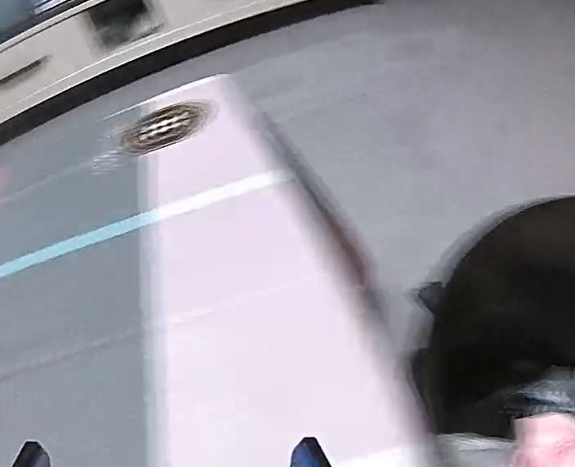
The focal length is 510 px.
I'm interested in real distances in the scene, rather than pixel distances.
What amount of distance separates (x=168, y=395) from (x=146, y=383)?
0.051 ft

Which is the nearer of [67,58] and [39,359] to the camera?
[39,359]

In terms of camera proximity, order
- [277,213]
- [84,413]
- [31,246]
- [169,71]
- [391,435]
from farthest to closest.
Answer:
[169,71] > [31,246] > [277,213] > [84,413] > [391,435]

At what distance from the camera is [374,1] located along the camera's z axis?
74.44 inches

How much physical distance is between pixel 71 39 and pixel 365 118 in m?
1.08

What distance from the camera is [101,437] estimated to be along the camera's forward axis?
0.22 metres

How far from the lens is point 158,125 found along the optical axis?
451 mm

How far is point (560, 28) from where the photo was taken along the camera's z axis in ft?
4.90

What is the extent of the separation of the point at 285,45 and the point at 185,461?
1.69m

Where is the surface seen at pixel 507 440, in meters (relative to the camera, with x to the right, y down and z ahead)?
(0.104, 0.086, 0.202)

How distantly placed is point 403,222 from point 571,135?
1.686 ft

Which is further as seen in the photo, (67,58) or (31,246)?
(67,58)

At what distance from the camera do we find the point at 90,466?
0.671ft

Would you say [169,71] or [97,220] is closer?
[97,220]

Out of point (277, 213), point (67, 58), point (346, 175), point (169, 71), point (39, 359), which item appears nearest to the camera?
point (39, 359)

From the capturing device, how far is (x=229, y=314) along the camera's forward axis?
26.0 centimetres

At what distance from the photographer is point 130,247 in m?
0.32

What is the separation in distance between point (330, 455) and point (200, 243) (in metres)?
0.16

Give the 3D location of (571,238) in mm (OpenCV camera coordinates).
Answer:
(163, -5, 258)

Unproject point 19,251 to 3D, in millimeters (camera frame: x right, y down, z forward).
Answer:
(-205, 9, 354)

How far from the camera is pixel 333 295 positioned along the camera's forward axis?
0.838ft

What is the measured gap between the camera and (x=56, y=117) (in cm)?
175.3

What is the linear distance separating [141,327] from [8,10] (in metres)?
1.78
